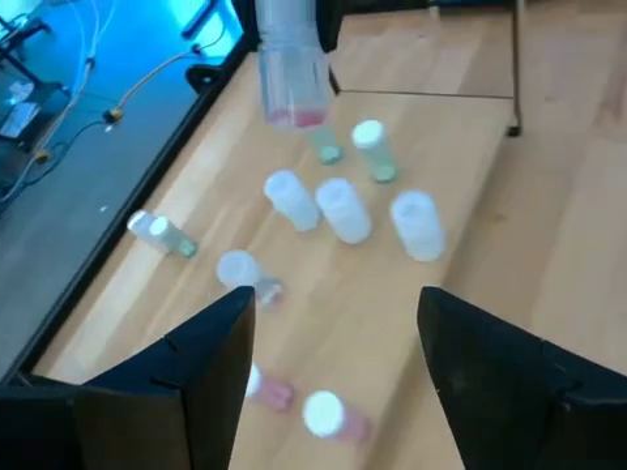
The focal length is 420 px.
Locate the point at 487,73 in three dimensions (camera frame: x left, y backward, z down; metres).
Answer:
(-0.200, -0.493, -0.186)

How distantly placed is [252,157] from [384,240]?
0.894 ft

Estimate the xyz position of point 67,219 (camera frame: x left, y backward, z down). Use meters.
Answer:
(1.389, -2.317, -0.084)

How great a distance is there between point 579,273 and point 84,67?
3764mm

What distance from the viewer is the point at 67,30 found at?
3.600 m

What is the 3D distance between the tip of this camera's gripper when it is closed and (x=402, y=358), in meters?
0.233

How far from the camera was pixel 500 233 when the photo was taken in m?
0.389

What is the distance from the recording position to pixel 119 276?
563mm

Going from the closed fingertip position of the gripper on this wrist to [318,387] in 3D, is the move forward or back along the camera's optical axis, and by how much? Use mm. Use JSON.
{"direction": "forward", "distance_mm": 225}

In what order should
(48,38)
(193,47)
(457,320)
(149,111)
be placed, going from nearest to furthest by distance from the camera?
(457,320) → (149,111) → (193,47) → (48,38)

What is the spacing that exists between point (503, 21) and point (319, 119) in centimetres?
44.0

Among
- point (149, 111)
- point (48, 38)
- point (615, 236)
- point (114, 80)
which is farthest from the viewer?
point (48, 38)

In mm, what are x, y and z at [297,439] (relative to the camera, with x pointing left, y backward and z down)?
(13, -320, 156)

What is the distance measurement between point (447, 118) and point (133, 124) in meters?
2.523

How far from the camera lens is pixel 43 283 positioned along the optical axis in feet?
6.909

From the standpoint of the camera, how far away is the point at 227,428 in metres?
0.082

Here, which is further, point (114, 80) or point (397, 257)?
point (114, 80)

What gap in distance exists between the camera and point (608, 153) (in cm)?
38.9

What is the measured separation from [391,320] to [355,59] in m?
0.410

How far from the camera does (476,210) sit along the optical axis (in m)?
0.369

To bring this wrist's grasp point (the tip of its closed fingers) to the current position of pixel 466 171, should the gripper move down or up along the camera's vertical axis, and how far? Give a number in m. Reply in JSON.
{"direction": "up", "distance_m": 0.077}

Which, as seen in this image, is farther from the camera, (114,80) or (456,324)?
(114,80)

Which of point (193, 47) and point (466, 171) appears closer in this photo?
point (466, 171)

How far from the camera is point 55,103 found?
3.015 meters

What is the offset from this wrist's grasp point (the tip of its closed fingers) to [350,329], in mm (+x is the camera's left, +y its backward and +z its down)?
(-24, -240, 58)

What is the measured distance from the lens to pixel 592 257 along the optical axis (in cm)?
34.9

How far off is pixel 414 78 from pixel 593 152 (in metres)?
0.225
